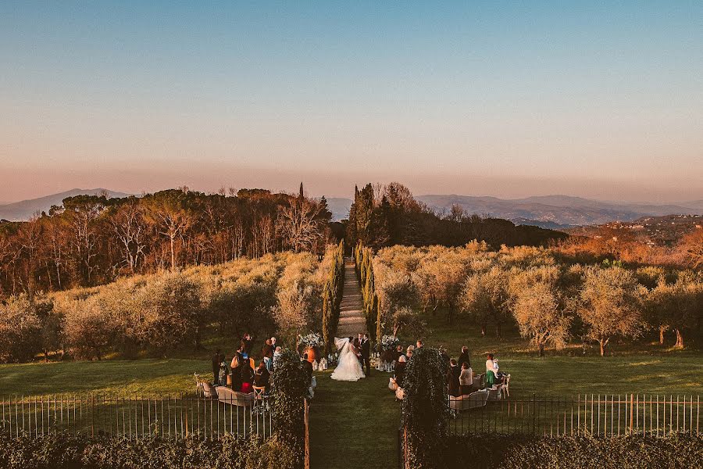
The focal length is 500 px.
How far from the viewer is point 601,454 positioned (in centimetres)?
1185

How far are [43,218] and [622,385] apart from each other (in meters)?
82.1

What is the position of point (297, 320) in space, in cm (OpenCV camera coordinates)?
(-342, 546, 3216)

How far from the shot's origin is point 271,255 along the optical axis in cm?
6975

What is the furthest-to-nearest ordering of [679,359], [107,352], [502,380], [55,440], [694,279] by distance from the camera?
[694,279] → [107,352] → [679,359] → [502,380] → [55,440]

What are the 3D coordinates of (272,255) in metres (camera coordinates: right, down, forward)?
(-10.93, 2.96, 69.44)

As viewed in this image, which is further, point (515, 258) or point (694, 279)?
point (515, 258)

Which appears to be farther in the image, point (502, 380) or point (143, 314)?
point (143, 314)

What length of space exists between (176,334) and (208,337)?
5.45m

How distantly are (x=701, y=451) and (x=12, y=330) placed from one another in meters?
33.3

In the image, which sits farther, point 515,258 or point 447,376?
point 515,258

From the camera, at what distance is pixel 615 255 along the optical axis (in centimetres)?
6644

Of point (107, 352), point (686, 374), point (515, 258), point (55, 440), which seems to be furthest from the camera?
point (515, 258)

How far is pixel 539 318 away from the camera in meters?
30.5

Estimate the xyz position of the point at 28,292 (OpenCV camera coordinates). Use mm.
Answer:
(-34481, 6212, 53781)

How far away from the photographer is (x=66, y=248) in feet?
229

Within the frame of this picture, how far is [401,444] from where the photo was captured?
12.7m

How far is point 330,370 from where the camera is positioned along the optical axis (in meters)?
22.3

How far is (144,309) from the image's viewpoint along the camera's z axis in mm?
30891

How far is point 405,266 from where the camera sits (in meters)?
56.3

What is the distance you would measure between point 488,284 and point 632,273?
13.0 m

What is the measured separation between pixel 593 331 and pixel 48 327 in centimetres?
3384

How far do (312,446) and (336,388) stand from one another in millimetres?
5443
